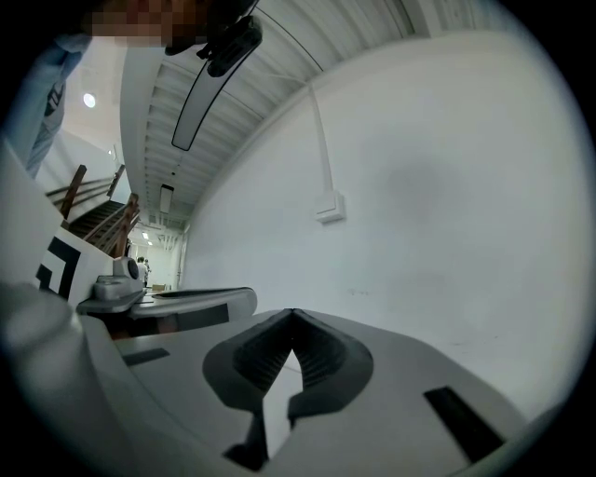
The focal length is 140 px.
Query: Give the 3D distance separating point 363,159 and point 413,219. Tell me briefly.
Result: Around 0.262m.
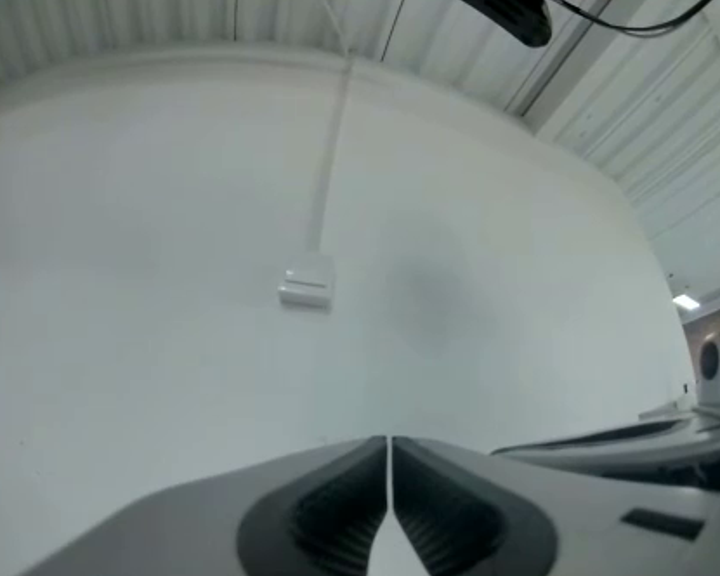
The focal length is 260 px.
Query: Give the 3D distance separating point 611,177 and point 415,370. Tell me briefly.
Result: Around 2.164m.
